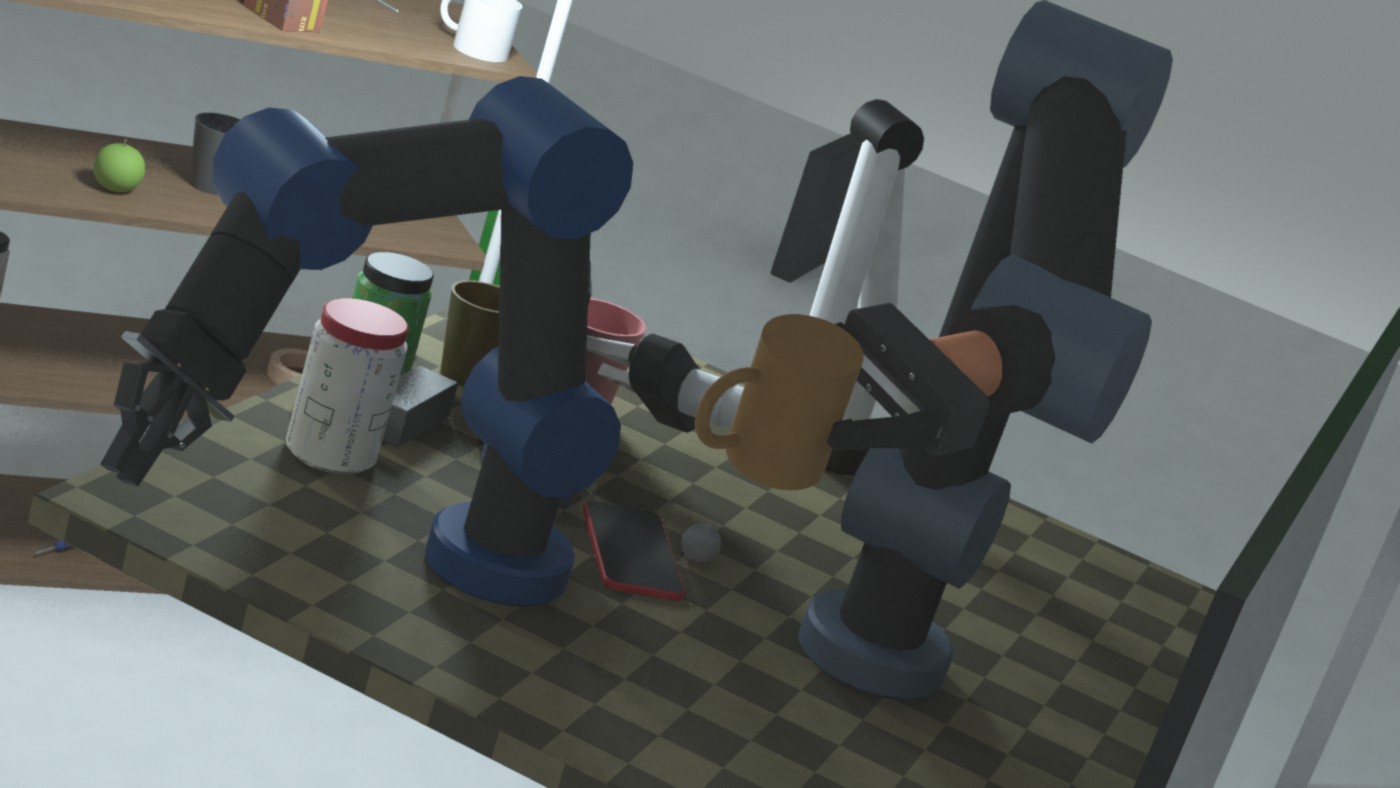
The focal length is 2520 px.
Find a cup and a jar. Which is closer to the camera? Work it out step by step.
Cup: pixel (469, 328), depth ≈ 249.8 cm
Jar: pixel (347, 386), depth ≈ 222.5 cm
Depths: 222.5 < 249.8
Closer: jar
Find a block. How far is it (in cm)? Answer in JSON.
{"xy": [418, 405], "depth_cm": 235.8}
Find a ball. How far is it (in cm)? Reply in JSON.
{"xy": [701, 542], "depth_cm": 229.7}
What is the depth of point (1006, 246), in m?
2.057
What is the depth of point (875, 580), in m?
2.179
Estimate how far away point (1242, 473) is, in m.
5.438
